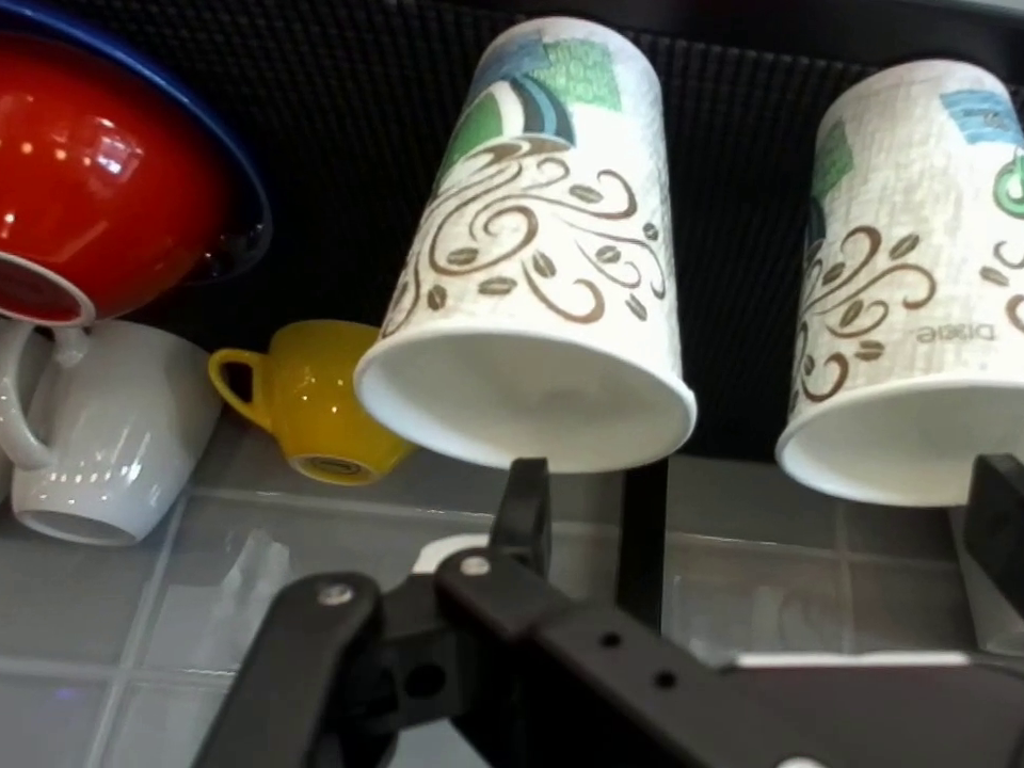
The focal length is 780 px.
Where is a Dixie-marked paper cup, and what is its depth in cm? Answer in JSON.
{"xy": [523, 358], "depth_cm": 18.2}
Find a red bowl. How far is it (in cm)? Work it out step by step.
Pixel: (78, 172)
Opposite edges: (80, 52), (80, 324)
Span in the image = 324 - 52 = 272 px
Physical span ≈ 8.3 cm
Depth = focal length * physical span / span in the image = 780 * 8.3 / 272 = 23.8 cm
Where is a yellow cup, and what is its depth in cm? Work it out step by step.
Pixel: (338, 446)
Opposite edges: (284, 327), (335, 483)
Span in the image = sqrt((335 - 284)^2 + (483 - 327)^2) = 164 px
Physical span ≈ 8.3 cm
Depth = focal length * physical span / span in the image = 780 * 8.3 / 164 = 39.5 cm
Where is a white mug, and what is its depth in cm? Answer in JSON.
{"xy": [106, 444], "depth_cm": 37.8}
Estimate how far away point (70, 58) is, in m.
0.23
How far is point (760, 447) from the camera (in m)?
0.47
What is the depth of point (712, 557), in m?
0.47
